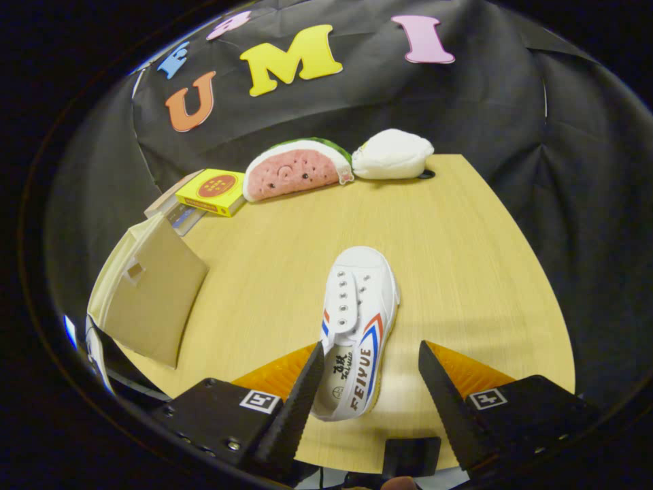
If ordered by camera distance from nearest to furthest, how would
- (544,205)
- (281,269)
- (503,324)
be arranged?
(503,324) → (281,269) → (544,205)

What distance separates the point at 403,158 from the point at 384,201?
121 millimetres

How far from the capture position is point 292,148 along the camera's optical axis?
493 mm

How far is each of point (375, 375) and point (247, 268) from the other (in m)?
0.316

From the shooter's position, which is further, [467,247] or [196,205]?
[196,205]

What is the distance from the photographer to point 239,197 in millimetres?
594

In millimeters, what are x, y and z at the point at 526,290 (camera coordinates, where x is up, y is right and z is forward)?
(-64, 235, 176)

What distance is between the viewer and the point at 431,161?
21.04 inches

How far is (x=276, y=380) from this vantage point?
0.094 meters

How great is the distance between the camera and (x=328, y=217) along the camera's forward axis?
44.5 cm

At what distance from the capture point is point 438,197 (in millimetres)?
384

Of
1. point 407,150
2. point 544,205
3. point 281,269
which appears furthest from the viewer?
point 544,205

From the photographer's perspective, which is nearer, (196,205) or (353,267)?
(353,267)

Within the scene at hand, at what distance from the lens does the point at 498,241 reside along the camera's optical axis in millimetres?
249

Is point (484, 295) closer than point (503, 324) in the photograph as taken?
No

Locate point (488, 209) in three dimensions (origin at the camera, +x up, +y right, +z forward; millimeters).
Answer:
(76, 283, 308)

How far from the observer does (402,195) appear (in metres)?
0.425

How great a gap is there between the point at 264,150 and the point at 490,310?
34.64 inches

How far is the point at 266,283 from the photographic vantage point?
0.349 meters

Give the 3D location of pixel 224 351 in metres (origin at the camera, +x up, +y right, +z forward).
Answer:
(-0.177, -0.167, 0.267)

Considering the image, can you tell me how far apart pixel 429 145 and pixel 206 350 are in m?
0.624

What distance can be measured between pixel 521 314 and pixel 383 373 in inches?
6.82

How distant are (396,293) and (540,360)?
0.634 ft
